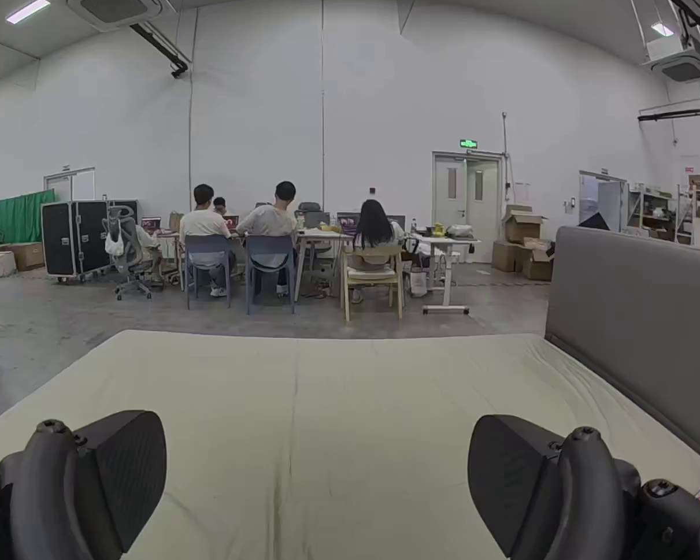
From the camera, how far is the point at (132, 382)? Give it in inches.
Roughly 35.6 inches.
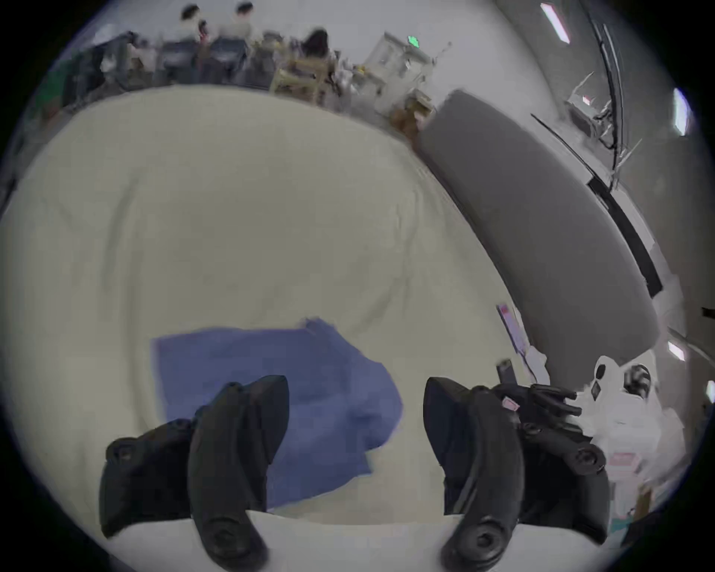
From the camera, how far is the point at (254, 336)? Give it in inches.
Roughly 8.8 inches.
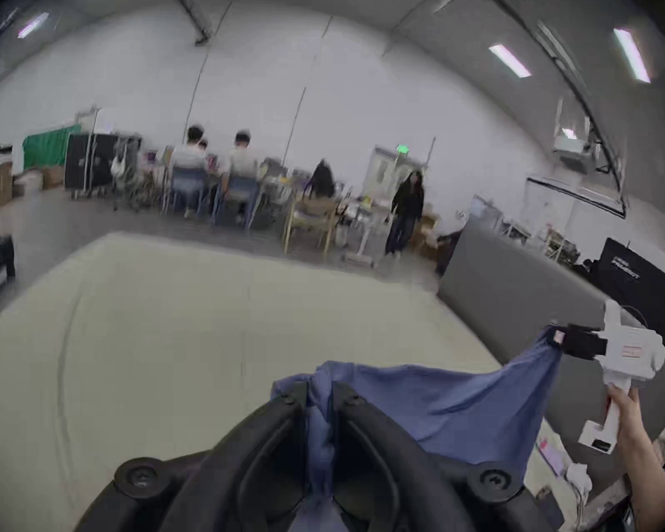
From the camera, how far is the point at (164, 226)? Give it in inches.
Roughly 101.1 inches.
